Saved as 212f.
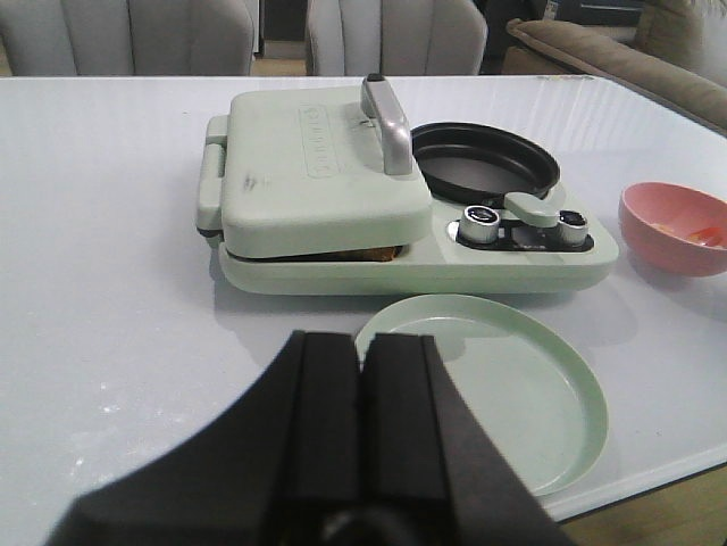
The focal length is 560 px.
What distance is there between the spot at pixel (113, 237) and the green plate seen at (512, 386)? 14.9 inches
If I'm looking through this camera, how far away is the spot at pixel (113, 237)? 20.5 inches
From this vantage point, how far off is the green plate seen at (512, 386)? 16.4 inches
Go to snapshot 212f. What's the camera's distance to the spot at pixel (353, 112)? 21.3 inches
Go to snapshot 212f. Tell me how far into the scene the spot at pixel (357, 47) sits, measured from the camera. 53.8 inches
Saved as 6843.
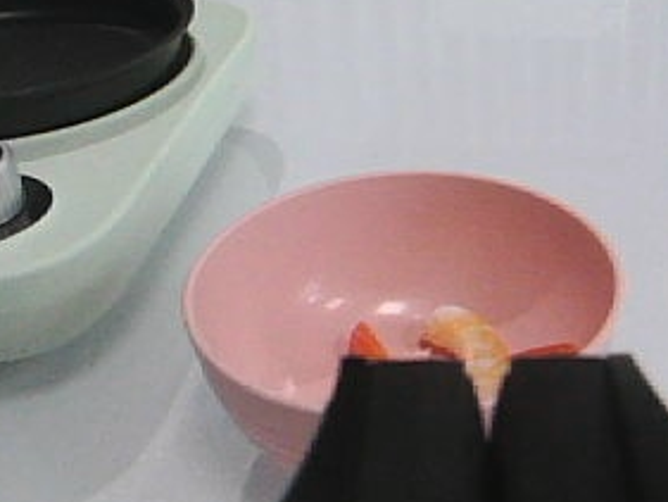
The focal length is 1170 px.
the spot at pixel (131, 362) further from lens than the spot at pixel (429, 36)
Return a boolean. false
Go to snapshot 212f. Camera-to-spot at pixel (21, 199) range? 21.8 inches
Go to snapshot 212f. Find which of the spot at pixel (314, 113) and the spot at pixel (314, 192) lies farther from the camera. the spot at pixel (314, 113)
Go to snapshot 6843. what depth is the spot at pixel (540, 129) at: 22.2 inches
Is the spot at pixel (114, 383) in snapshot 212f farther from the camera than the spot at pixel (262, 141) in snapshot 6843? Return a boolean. false
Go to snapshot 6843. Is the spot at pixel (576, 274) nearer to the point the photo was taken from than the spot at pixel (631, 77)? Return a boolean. true
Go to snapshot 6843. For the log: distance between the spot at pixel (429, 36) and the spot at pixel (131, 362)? 12.8 inches
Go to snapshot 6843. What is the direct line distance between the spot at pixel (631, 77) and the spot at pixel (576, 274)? 10.8 inches
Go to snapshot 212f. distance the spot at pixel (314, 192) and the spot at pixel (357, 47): 41.1 inches
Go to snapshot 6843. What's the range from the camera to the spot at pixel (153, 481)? 14.7 inches
